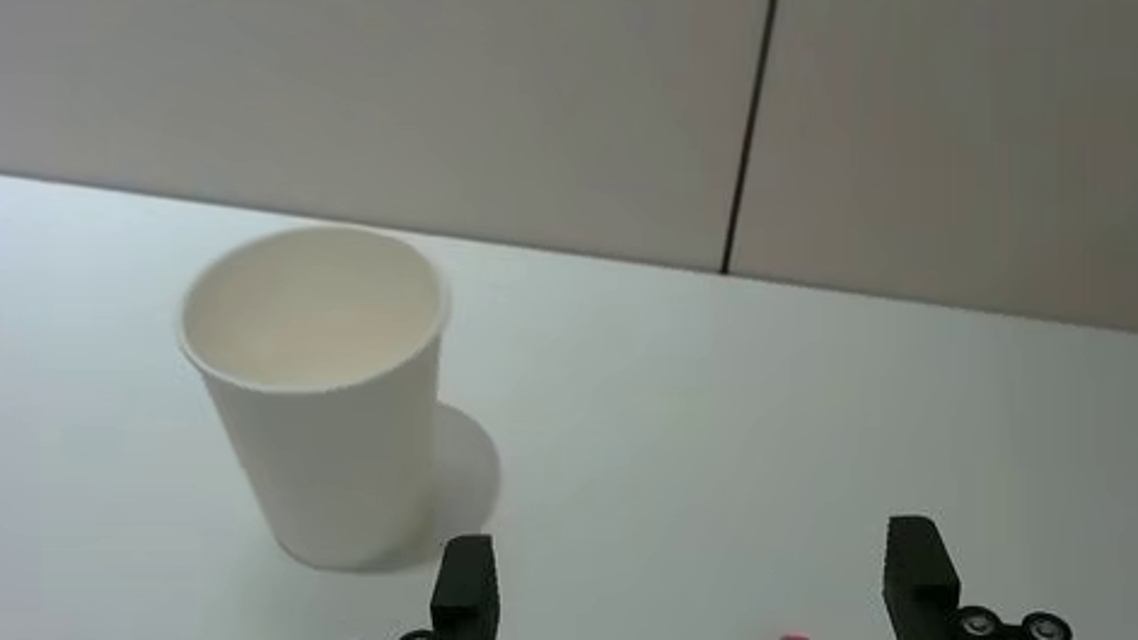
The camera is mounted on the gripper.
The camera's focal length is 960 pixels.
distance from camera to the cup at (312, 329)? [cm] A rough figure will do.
37
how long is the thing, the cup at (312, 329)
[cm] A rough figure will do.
13
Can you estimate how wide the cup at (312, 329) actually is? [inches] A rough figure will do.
3
